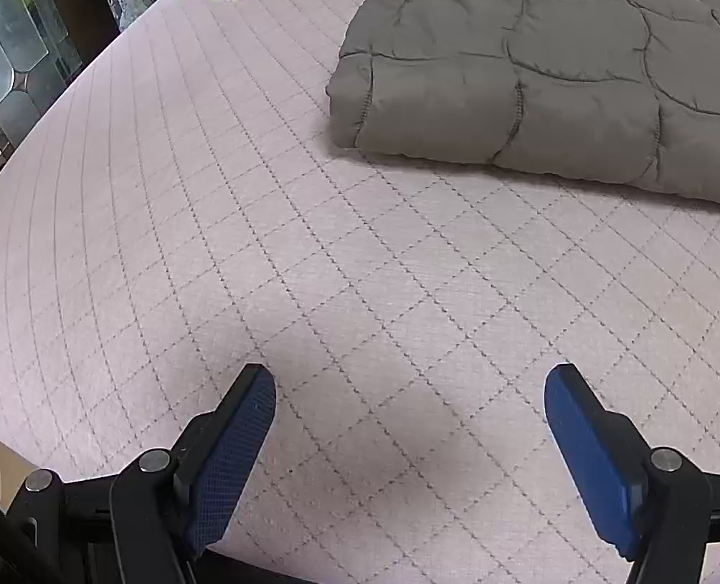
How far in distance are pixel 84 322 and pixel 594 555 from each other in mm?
362

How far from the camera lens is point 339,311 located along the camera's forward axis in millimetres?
261

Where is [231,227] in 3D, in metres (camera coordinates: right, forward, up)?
(-0.094, 0.309, 0.045)

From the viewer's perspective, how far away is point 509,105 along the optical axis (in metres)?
0.243

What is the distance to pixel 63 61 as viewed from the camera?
78.8 cm

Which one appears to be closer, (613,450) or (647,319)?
(613,450)

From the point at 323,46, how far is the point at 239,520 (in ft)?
1.514

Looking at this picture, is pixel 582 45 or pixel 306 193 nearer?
pixel 582 45

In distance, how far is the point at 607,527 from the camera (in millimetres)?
65

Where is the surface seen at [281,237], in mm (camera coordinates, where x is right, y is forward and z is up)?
(-54, 297, 37)

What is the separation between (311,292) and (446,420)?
0.367 ft

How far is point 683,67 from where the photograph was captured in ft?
0.677

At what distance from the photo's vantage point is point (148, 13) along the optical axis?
61.3 cm

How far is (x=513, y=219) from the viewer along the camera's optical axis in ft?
0.918

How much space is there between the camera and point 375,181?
317mm

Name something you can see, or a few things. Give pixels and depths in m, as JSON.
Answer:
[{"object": "grey-brown quilted jacket", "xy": [615, 83], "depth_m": 0.221}, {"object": "pink quilted bed", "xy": [242, 219], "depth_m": 0.311}]

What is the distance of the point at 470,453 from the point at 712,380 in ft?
0.504

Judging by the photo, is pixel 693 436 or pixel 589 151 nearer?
pixel 693 436
